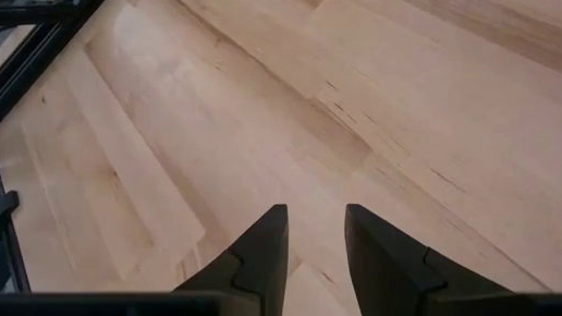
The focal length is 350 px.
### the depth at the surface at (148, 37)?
43.5 cm

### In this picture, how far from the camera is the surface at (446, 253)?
21.4 cm

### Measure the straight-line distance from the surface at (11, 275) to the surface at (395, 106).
44.2 cm

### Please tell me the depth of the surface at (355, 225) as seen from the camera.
9.2 cm

